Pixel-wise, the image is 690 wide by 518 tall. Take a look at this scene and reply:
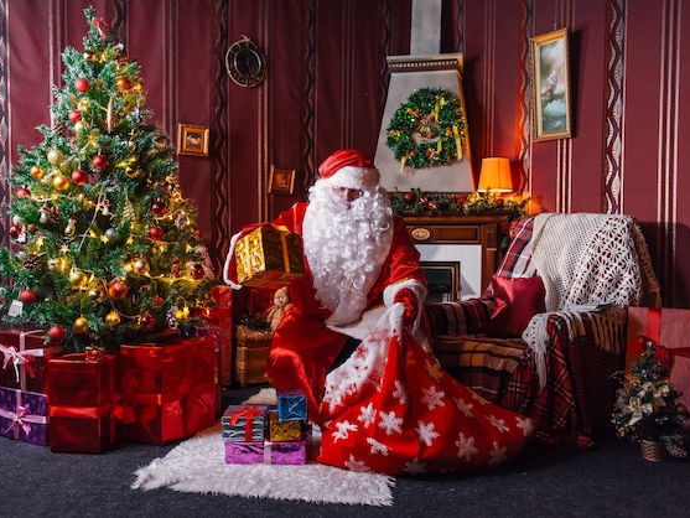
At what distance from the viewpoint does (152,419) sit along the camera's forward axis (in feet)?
10.1

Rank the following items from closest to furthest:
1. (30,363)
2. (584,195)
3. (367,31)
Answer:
(30,363), (584,195), (367,31)

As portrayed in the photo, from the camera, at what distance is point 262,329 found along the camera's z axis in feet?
15.2

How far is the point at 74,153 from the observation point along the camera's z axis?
128 inches

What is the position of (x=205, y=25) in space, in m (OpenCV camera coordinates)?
(-1.10, -1.84, 4.86)

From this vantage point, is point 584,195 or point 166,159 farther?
point 584,195

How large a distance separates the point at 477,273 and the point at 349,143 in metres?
1.71

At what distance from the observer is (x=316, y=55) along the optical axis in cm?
544

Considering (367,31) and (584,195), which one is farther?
(367,31)

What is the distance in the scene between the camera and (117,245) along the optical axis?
3274mm

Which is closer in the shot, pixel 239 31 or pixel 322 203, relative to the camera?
pixel 322 203

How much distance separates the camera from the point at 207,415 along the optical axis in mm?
3372

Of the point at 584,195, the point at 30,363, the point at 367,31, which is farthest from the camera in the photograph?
the point at 367,31

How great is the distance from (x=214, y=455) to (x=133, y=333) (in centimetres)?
83

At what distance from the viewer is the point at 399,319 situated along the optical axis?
9.36 feet

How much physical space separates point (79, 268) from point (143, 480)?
3.89 ft

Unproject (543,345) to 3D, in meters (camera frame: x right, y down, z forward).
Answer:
(1.00, 0.43, 3.13)

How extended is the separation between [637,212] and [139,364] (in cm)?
333

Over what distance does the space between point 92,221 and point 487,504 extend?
93.5 inches

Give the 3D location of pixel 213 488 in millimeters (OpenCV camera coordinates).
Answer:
(-538, 941, 2525)

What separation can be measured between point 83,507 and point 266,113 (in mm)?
3569

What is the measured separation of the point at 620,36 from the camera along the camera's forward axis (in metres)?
4.33

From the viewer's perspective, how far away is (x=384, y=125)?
5519 millimetres
